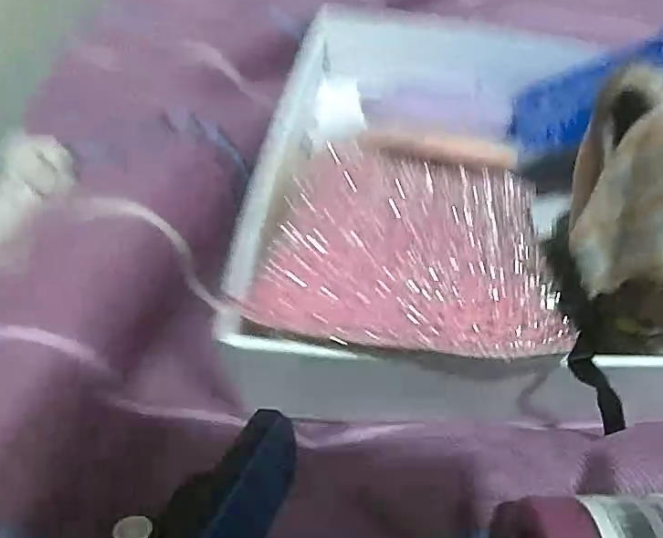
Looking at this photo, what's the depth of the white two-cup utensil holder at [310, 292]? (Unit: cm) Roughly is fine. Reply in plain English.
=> I don't see any white two-cup utensil holder in this image.
Next, the distance between the purple striped bedspread at [142, 125] and the point at [104, 470]. (Unit: cm) Roughly is fine. Reply in plain English.
=> Between the purple striped bedspread at [142, 125] and the point at [104, 470], the distance is 12 cm.
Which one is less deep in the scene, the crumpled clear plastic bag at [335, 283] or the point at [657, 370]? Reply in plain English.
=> I don't see any crumpled clear plastic bag in this image.
